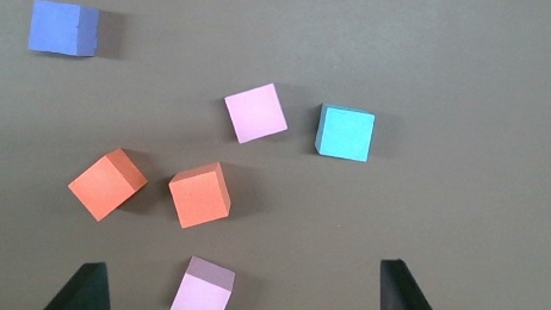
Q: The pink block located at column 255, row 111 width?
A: 0.061 meters
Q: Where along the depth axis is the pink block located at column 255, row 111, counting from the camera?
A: 0.561 meters
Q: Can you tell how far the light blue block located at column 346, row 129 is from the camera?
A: 0.555 meters
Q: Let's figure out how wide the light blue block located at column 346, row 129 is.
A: 0.064 meters
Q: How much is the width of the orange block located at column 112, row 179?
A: 0.075 meters
